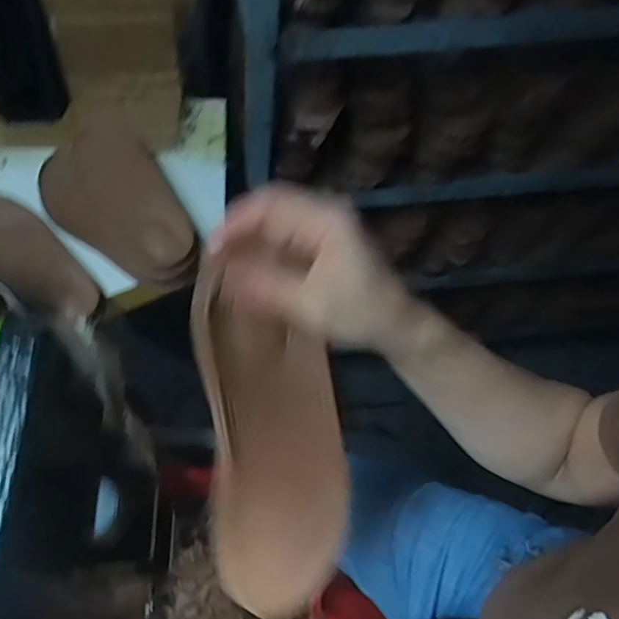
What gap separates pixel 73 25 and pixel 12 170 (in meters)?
0.193

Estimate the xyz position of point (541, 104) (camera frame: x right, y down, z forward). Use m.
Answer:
(0.310, -0.273, 0.801)

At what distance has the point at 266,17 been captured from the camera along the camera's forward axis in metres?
0.581

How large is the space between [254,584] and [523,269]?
982 millimetres

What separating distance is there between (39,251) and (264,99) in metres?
0.325

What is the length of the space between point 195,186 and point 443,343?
16.30 inches

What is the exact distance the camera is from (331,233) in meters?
0.283

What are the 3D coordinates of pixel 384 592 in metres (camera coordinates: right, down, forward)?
(0.086, 0.331, 0.555)

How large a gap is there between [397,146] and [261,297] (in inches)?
20.89

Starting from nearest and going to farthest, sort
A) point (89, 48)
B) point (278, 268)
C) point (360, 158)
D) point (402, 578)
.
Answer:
point (278, 268), point (402, 578), point (89, 48), point (360, 158)

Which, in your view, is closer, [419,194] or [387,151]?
[387,151]

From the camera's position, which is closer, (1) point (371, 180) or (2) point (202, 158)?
(2) point (202, 158)

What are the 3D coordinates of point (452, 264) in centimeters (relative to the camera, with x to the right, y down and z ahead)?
(25.4, -7.3, 99.3)

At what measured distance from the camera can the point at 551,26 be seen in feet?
2.102

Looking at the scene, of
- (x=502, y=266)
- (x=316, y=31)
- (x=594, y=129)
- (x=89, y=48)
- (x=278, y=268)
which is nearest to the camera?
(x=278, y=268)

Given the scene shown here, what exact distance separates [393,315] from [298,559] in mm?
182

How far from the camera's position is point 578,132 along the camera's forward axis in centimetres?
84.7

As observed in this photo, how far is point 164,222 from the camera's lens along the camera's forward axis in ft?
1.718

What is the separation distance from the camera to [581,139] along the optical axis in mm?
859

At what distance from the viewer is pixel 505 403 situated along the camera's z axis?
364 mm

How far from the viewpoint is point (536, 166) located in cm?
88.6

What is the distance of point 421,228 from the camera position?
2.868 ft

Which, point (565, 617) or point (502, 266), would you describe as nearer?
point (565, 617)
